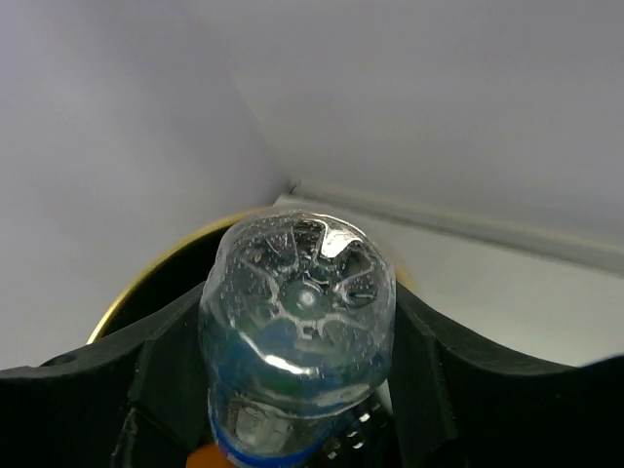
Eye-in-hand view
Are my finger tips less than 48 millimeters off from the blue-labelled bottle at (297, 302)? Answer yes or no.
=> Yes
